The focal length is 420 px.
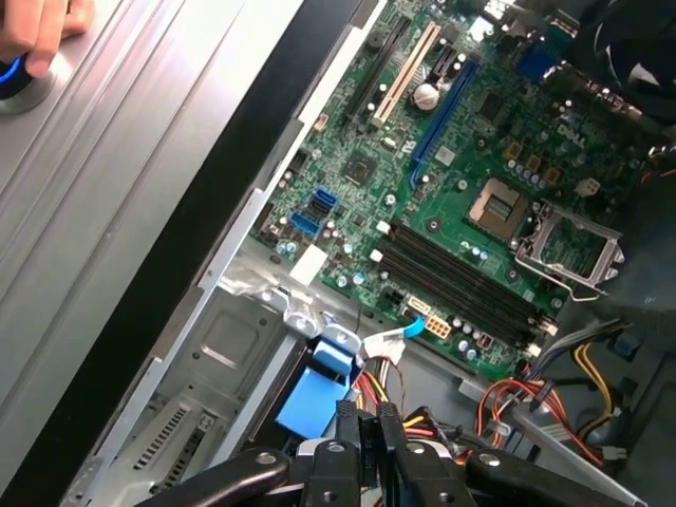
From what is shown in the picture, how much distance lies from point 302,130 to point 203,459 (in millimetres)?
208

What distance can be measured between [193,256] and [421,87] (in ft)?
0.775

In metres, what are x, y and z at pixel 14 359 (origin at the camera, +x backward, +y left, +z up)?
(-0.314, 0.247, -0.077)

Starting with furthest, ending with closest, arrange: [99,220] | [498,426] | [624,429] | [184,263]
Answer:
[624,429] > [99,220] > [498,426] > [184,263]

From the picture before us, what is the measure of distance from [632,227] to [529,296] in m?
0.093

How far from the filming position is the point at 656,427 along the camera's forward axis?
0.326m

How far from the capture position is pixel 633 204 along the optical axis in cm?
33.1

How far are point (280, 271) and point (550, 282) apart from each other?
21.0 centimetres

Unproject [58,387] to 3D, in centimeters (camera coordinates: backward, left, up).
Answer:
(-31.7, 21.5, -9.8)

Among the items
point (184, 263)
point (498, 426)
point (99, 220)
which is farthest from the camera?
point (99, 220)

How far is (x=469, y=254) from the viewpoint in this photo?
0.326 meters

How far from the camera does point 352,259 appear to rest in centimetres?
31.5

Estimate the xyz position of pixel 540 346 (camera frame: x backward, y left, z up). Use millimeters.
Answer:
(-310, -151, -66)

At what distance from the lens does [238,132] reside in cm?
15.7

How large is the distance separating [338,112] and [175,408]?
9.79 inches

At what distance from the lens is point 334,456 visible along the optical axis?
10.6 centimetres

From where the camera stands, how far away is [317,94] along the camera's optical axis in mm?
167

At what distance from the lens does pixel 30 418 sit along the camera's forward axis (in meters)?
0.316

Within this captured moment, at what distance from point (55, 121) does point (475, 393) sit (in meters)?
0.389

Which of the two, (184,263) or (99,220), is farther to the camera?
(99,220)

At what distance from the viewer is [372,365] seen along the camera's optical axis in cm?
31.6

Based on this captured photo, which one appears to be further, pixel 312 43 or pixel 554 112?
pixel 554 112

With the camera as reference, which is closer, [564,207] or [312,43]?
[312,43]
